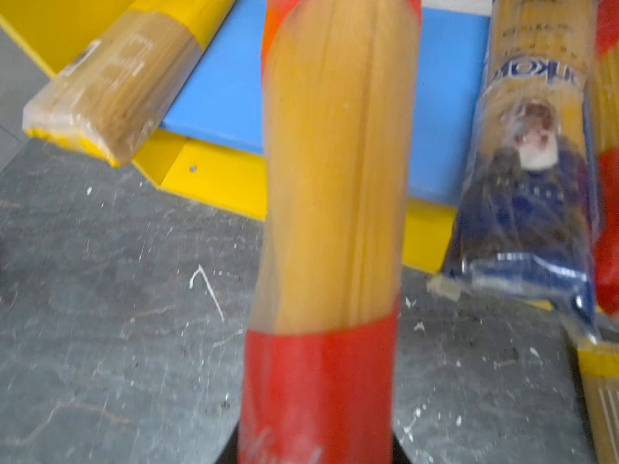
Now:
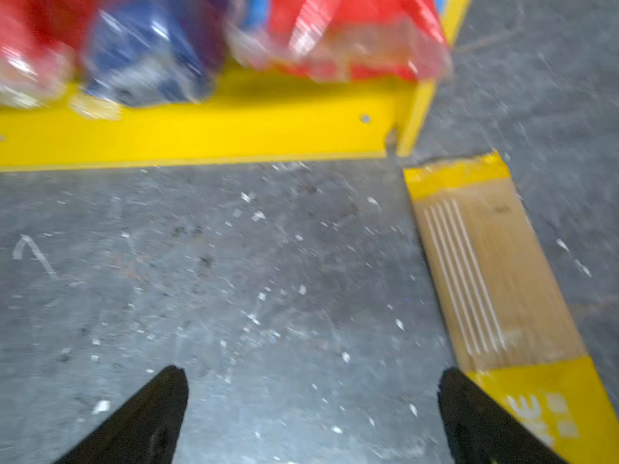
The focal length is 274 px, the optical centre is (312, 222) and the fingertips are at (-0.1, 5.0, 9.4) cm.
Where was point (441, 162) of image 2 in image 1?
out of view
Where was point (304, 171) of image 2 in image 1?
[467, 297]
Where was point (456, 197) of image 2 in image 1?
out of view
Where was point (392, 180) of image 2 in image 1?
[556, 337]
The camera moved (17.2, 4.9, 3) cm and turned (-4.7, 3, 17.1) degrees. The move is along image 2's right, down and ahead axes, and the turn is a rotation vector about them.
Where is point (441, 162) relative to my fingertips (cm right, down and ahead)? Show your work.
In image 1: out of view, so can't triangulate
Depth by eye: about 24.2 cm
Right of the camera: about 11.5 cm
Down from the camera: about -5.0 cm
Offset = (right, down, depth) - fingertips = (11.5, -5.0, 24.2) - (-0.1, 5.0, 9.4) = (11.6, -10.0, 14.8) cm
Is that point where the fingertips would close? no
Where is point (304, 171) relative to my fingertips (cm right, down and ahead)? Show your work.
In image 1: (467, 297)
Lens distortion: small
Without the rotation = (467, 297) rotated by (4.7, -3, -17.1) degrees = (458, 227)
Parallax in x = 458 - 304 = 154 px
Pixels from centre = 458 - 312 = 146 px
Depth = (focal length * move right - pixels from centre * move ahead) / parallax = (274 * 17.2 - 146 * 3) / 154 = (4712.8 - 438) / 154 = 4274.8 / 154 = 27.8 cm
Right of the camera: about -0.8 cm
Down from the camera: about -4.8 cm
Offset = (right, down, depth) - fingertips = (-0.8, -4.8, 27.8) - (-0.1, 5.0, 9.4) = (-0.7, -9.8, 18.4) cm
Is that point where the fingertips would close? no
